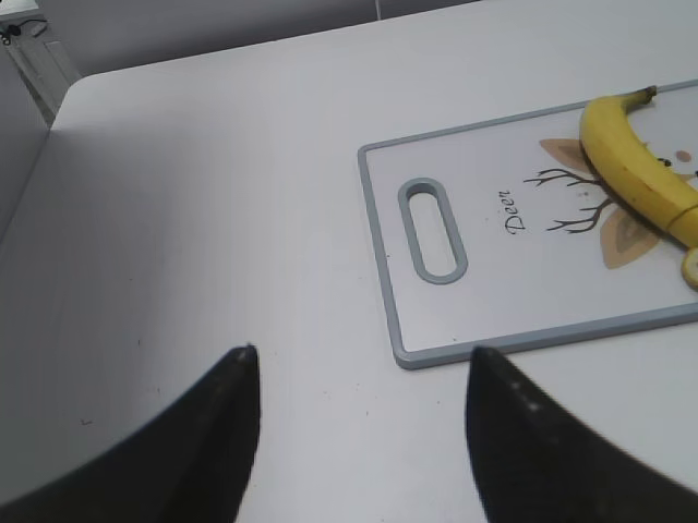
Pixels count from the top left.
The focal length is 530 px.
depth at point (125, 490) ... 6.7 centimeters
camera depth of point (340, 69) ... 56.9 centimeters
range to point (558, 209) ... 40.2 centimeters
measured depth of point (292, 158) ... 49.2 centimeters
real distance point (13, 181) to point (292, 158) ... 26.7 centimeters
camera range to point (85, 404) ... 37.0 centimeters
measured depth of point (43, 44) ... 71.6 centimeters
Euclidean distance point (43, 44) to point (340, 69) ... 43.0 centimeters
